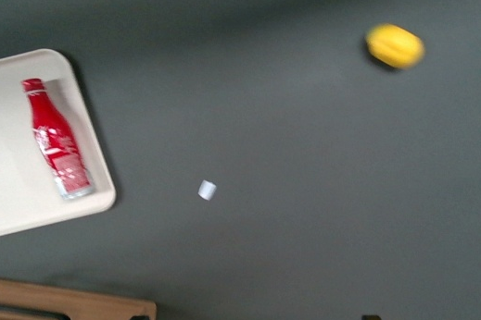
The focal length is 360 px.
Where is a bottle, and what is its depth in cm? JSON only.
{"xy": [57, 149], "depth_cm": 55.7}
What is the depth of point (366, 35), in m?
0.57
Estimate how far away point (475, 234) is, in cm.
66.0
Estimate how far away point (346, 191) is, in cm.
62.8
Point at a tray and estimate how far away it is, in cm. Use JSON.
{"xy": [11, 190], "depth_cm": 60.0}
